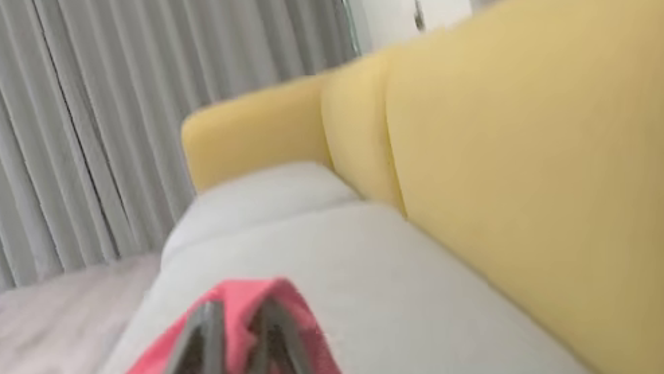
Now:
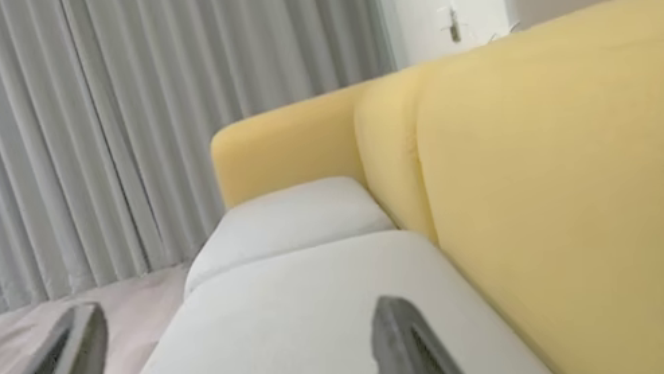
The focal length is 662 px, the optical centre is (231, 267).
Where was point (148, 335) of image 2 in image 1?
[119, 317]
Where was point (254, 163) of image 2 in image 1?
[223, 148]
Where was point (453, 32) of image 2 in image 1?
[417, 20]
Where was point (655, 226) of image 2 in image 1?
[609, 151]
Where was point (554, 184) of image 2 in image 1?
[520, 132]
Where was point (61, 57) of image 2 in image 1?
[29, 42]
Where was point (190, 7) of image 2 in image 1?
out of view
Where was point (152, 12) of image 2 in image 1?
out of view
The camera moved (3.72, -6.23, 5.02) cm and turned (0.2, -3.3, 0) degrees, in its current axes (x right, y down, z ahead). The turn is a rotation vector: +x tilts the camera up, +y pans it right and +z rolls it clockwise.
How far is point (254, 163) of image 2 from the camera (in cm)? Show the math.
Match in image 1: (223, 148)
Lens distortion: small
Corrected for the turn = (223, 148) rotated by (-0.2, 3.3, 0) degrees = (261, 150)
Shift in y = 150 − 163 = -13 px
Pixels from centre = 150 − 267 = -117 px
Depth = (focal length × move down − pixels from centre × move ahead) / shift = (662 × (-6.23) − (-117) × 5.02) / (-13) = (-4124.26 − (-587.34)) / (-13) = -3536.92 / (-13) = 272.1 cm
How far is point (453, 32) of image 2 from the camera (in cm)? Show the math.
Match in image 1: (417, 20)
Lens distortion: small
Corrected for the turn = (417, 20) rotated by (-0.2, 3.3, 0) degrees = (459, 18)
Shift in y = 18 − 32 = -14 px
Pixels from centre = 18 − 267 = -249 px
Depth = (focal length × move down − pixels from centre × move ahead) / shift = (662 × (-6.23) − (-249) × 5.02) / (-14) = (-4124.26 − (-1249.98)) / (-14) = -2874.28 / (-14) = 205.3 cm
